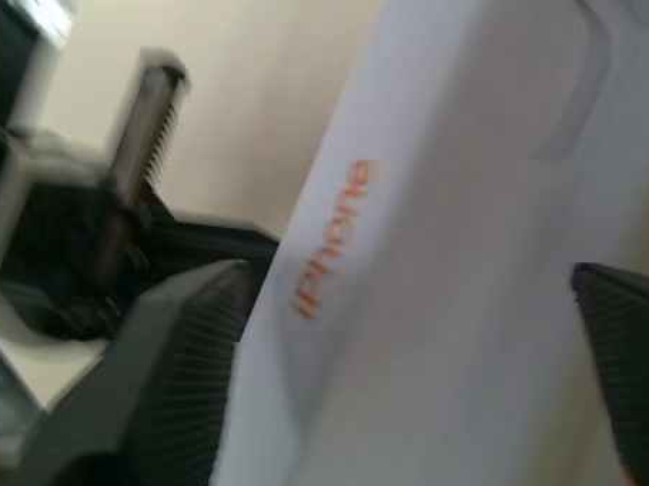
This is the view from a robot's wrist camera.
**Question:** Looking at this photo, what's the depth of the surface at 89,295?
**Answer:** Around 16.0 cm.

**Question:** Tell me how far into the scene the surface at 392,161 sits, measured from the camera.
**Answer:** That's 10.1 cm.

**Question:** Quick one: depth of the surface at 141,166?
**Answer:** Roughly 16.7 cm.

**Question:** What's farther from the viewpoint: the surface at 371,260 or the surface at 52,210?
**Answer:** My answer is the surface at 52,210.

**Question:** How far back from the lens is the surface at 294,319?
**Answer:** About 10.6 cm from the camera.

